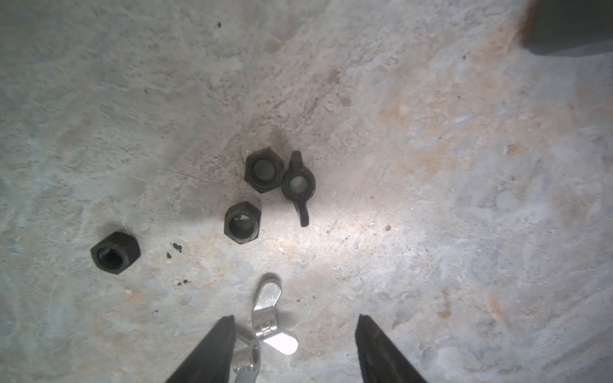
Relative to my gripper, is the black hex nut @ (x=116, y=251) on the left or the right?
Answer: Hmm, left.
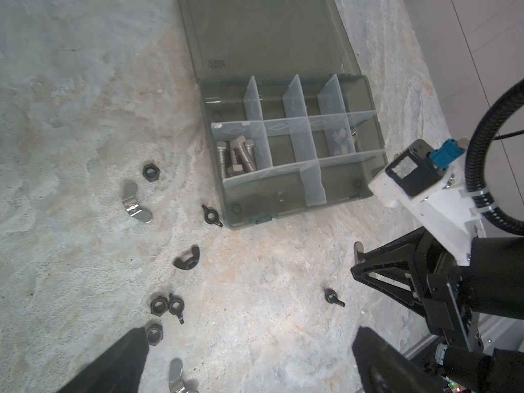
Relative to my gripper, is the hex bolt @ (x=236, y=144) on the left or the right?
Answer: Hmm, left.
